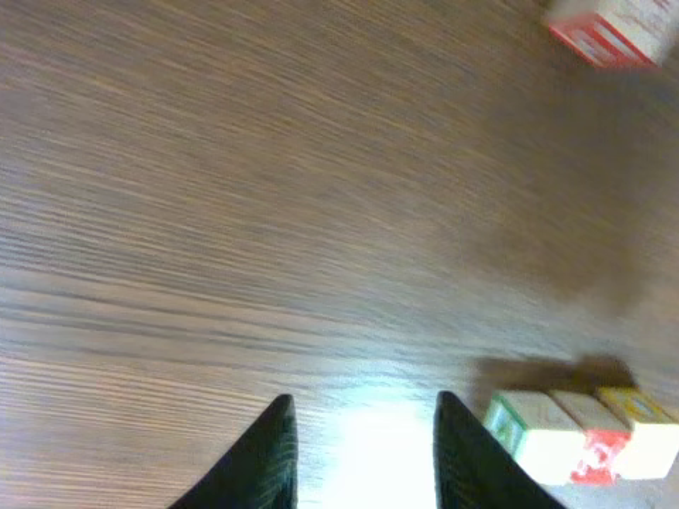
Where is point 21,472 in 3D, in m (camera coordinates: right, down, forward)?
(-0.125, 0.087, 0.188)

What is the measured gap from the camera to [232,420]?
0.654 ft

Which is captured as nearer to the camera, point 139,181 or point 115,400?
point 139,181

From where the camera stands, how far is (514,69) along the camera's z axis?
173 millimetres

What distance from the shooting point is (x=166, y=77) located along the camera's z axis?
0.502ft

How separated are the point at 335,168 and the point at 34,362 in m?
0.132

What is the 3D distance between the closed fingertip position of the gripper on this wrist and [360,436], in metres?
0.131

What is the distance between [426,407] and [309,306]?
0.081m

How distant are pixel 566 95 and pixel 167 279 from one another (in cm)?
17.3

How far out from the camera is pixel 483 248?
19.6 centimetres

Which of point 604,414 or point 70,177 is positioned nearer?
point 70,177

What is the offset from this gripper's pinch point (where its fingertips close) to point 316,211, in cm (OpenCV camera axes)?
(-1.4, -5.0, 8.2)

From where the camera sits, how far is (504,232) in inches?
7.68

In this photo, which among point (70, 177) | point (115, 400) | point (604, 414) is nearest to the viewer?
point (70, 177)

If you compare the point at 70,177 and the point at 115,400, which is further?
the point at 115,400

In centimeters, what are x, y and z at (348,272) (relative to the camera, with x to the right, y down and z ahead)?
(0.4, 0.7, 18.7)

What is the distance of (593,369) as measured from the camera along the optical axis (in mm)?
231

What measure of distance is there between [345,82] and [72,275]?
0.118 m

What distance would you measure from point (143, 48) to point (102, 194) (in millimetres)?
50

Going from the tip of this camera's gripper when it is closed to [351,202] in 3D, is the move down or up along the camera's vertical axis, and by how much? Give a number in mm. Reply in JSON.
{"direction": "up", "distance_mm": 54}

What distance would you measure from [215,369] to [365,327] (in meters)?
0.064

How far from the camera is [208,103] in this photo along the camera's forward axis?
15.8 cm

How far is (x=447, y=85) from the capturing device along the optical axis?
170 millimetres

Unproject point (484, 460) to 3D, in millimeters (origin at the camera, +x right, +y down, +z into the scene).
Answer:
(21, 29, 64)

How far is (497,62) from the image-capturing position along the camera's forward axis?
17.1 centimetres

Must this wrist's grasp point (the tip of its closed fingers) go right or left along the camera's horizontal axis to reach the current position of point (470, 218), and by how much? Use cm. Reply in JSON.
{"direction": "right", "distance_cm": 5.0}

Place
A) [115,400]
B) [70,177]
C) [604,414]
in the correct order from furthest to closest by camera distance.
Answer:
1. [604,414]
2. [115,400]
3. [70,177]
